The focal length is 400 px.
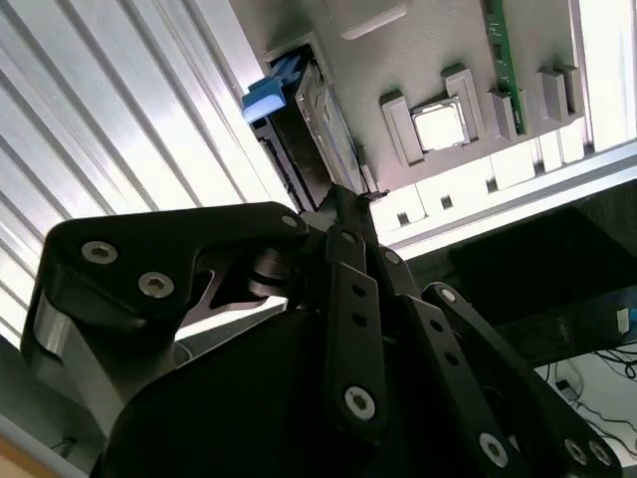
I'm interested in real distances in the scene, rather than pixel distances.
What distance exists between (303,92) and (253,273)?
0.090 m

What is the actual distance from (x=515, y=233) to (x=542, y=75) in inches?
43.79

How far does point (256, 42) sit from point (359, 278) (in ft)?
0.775

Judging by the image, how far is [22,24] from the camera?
10.88 inches

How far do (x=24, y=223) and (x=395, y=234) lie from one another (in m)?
0.342

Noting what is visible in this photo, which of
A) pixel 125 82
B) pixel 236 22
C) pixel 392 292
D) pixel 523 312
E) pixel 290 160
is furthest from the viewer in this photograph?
pixel 523 312

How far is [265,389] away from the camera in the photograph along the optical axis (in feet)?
0.221

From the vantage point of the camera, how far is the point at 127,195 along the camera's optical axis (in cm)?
34.5

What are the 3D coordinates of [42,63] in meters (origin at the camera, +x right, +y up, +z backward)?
(-0.204, 0.129, -0.289)

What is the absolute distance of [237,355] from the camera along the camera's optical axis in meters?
0.072

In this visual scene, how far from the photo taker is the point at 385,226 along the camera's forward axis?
0.357 meters

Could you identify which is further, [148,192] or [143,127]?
[148,192]

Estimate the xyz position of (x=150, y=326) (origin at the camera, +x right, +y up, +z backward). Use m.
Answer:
(-0.030, -0.016, -0.069)

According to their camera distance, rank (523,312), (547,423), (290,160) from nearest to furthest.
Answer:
(547,423) < (290,160) < (523,312)

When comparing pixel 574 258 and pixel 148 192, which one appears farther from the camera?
pixel 574 258

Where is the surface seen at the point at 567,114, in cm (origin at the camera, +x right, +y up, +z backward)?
(17.5, 8.6, -27.2)

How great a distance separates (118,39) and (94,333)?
282 mm

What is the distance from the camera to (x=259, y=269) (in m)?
0.109

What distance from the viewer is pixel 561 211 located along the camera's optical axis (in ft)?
4.058

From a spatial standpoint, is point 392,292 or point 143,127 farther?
point 143,127

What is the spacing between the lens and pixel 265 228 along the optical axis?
10.5 centimetres

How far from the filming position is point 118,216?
0.267 ft

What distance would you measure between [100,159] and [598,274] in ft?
3.703
